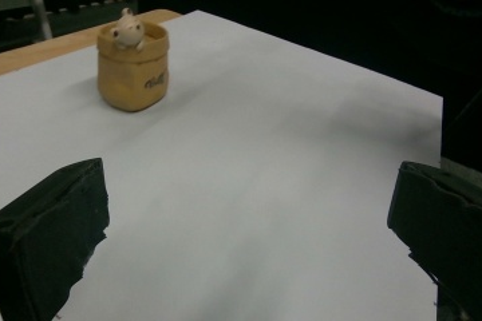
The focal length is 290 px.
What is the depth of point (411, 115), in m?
0.422
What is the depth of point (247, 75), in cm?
44.0
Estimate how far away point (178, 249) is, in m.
0.220
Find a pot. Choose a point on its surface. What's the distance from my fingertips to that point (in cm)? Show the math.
Where the fingertips would meet: at (245, 179), depth ~ 11.4 cm
Pot: at (134, 66), depth ~ 30.1 cm
Forward = object depth - fingertip depth = 30.1 - 11.4 = 18.7 cm
Right of the fingertips ~ -9.9 cm
Down from the fingertips ~ -10.6 cm
Straight-line distance = sqrt(forward**2 + right**2 + down**2) = sqrt(18.7**2 + (-9.9)**2 + (-10.6)**2) = 23.7 cm
